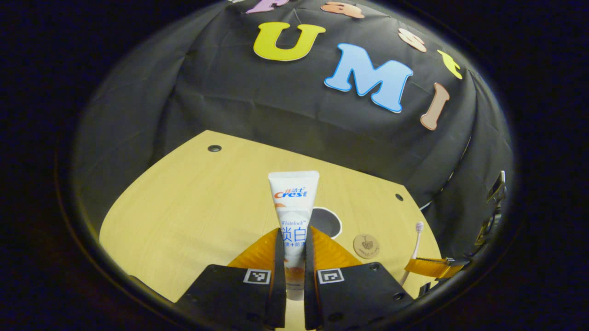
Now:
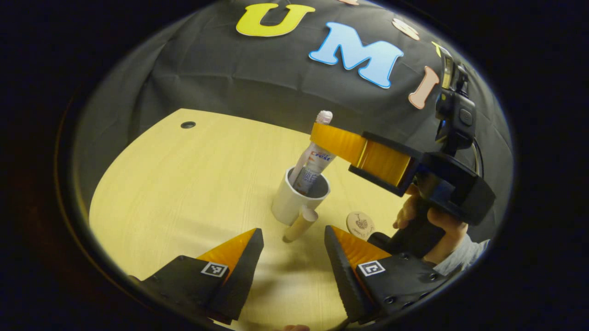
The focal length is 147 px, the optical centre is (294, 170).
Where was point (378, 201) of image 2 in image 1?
[387, 223]
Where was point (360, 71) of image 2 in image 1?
[373, 96]
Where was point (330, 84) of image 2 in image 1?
[345, 112]
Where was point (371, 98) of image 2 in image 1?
[384, 123]
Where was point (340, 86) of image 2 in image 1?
[354, 114]
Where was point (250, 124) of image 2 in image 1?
[272, 150]
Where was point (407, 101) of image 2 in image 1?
[420, 124]
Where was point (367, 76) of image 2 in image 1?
[379, 102]
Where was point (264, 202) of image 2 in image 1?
hidden
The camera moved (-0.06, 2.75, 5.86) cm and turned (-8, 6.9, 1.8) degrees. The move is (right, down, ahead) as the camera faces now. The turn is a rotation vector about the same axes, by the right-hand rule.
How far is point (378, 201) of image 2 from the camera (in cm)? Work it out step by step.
In image 1: (387, 223)
Lens distortion: too large to triangulate
Depth ≈ 46.0 cm
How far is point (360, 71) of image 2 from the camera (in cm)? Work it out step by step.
In image 1: (373, 96)
Lens distortion: too large to triangulate
Depth ≈ 44.7 cm
